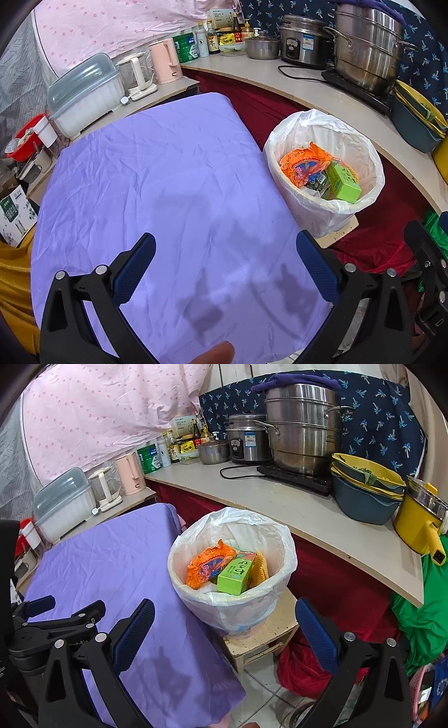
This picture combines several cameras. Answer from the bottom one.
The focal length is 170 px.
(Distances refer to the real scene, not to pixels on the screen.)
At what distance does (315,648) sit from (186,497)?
32.25 inches

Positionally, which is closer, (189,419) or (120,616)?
(120,616)

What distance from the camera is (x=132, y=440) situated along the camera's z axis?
854 millimetres

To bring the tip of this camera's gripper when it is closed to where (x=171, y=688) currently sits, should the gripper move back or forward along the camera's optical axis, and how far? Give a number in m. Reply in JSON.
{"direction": "forward", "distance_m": 0.056}

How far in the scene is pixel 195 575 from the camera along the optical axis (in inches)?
14.62

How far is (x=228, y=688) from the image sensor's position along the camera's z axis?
0.246m

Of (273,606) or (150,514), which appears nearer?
(273,606)

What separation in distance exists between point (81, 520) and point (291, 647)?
1.263 meters

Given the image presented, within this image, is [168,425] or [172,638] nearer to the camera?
[172,638]

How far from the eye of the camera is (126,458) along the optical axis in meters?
0.732

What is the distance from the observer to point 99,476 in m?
0.648

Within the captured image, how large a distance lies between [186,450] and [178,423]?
0.911 feet

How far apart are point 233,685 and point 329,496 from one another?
58.0 cm

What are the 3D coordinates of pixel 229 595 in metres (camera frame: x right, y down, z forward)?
(0.007, 0.067, 0.265)

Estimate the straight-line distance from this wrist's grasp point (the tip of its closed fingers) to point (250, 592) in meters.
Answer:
0.140

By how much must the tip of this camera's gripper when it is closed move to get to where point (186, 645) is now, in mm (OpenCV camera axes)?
(-62, 110, 113)

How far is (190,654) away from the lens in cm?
23.1

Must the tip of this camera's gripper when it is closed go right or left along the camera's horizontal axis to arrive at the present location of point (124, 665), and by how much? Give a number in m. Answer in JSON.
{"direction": "left", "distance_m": 0.052}

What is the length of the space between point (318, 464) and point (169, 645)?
617 millimetres

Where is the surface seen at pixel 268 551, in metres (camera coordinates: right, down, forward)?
(0.107, -0.002, 0.420)

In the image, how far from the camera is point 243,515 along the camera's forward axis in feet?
1.372

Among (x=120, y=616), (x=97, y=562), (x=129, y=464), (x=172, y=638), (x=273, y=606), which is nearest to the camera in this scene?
(x=172, y=638)

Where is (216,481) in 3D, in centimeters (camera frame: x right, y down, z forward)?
(-3.6, -26.8, 62.3)

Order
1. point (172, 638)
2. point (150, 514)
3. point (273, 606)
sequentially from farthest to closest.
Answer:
point (150, 514) → point (273, 606) → point (172, 638)

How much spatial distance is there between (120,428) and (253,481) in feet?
3.091

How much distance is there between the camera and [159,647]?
9.29 inches

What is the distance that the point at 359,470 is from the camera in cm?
26.6
